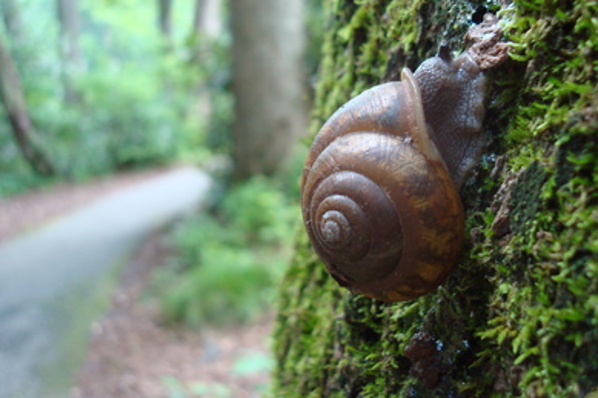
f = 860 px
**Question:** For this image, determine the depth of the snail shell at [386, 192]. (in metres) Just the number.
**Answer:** 0.101

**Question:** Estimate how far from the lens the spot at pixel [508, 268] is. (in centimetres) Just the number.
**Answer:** 10.1

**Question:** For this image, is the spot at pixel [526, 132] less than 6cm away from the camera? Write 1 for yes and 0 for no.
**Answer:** 0

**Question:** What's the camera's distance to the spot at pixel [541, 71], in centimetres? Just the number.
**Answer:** 10.1

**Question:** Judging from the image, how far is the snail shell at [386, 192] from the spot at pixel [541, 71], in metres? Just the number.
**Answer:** 0.023

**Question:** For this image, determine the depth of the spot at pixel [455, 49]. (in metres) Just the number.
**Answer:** 0.105

